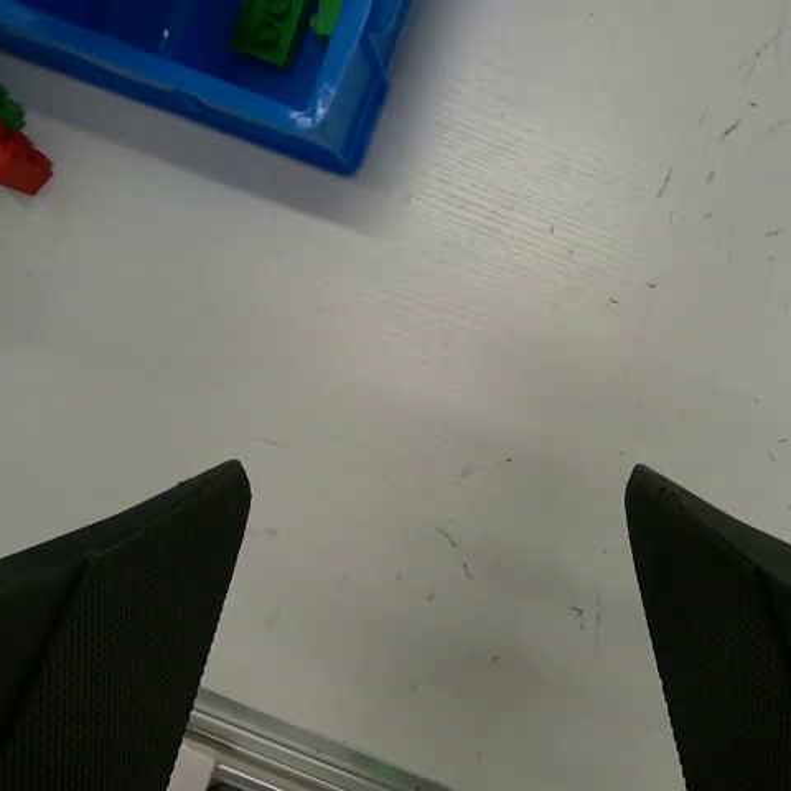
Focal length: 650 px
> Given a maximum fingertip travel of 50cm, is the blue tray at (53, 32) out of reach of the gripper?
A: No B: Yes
A: No
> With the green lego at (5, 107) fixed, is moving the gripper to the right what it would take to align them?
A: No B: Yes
A: No
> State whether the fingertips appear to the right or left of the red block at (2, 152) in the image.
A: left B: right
B: right
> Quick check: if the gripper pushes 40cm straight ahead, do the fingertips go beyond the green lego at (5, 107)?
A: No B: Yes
B: Yes
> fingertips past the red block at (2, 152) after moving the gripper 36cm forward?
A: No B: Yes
B: Yes
